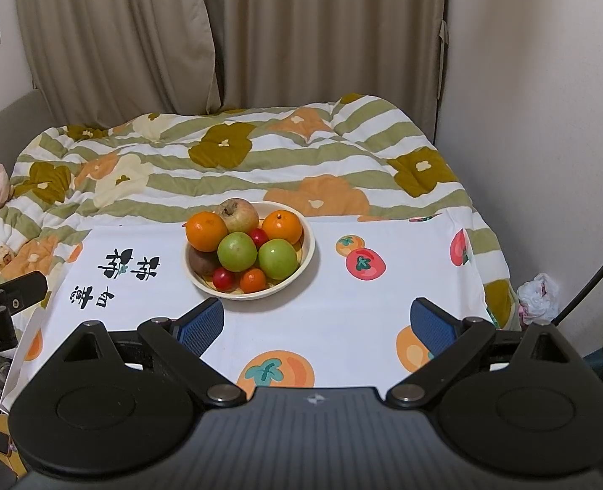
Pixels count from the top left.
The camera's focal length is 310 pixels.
[INFO] depth gap the spot at (400, 113) vs the spot at (537, 222): 0.336 metres
[INFO] depth at the spot at (162, 44): 1.078 metres
[INFO] greater camera distance (the spot at (434, 213), the spot at (186, 171)): the spot at (186, 171)
[INFO] the spot at (252, 161) distance from viewpoint: 0.984 metres
[INFO] point-to-point distance the spot at (537, 222)–the spot at (186, 171): 1.148 metres
[INFO] the spot at (351, 153) / the spot at (162, 44) distance: 0.992 metres
[INFO] the spot at (351, 153) distance from viewpoint: 0.954 metres
